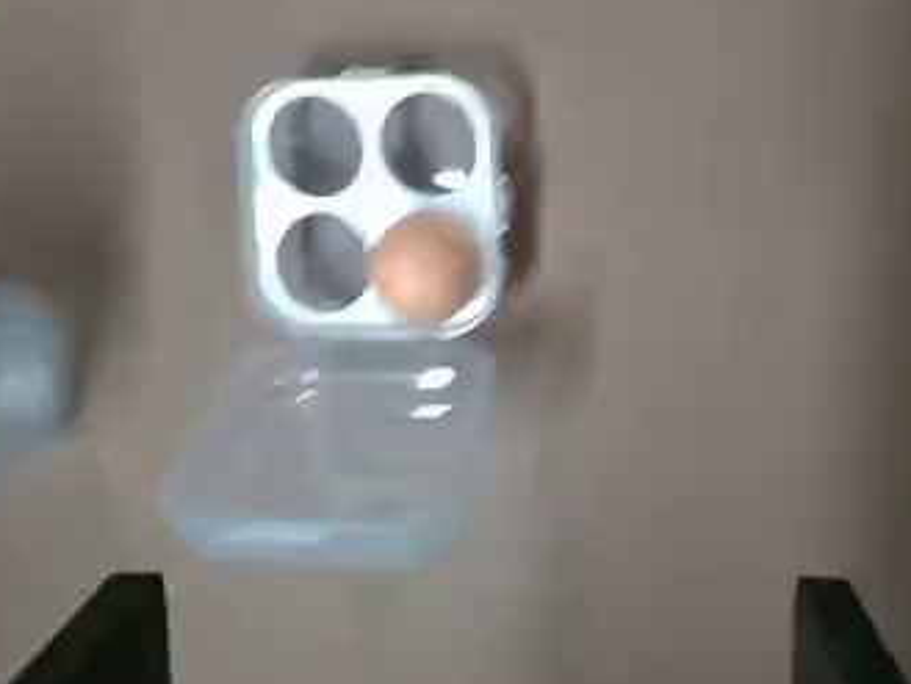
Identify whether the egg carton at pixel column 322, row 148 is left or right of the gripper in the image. left
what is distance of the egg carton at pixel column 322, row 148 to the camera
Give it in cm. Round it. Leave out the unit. 43
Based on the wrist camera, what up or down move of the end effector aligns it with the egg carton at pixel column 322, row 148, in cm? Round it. 5 up
